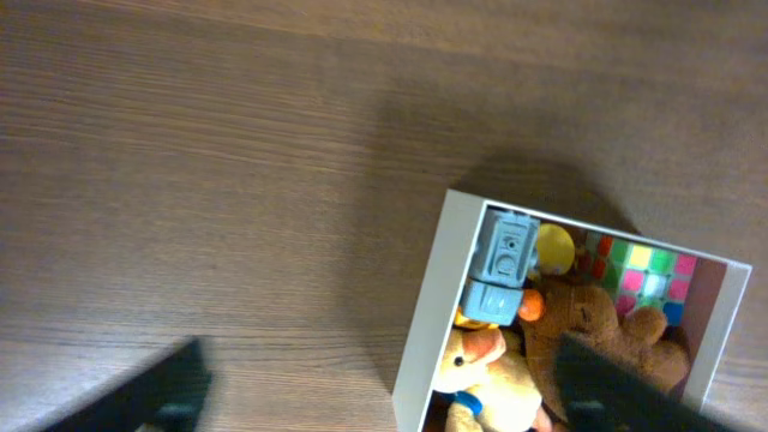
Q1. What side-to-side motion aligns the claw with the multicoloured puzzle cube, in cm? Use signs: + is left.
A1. -19.4

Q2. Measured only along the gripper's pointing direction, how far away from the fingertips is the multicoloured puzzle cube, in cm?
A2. 17.0

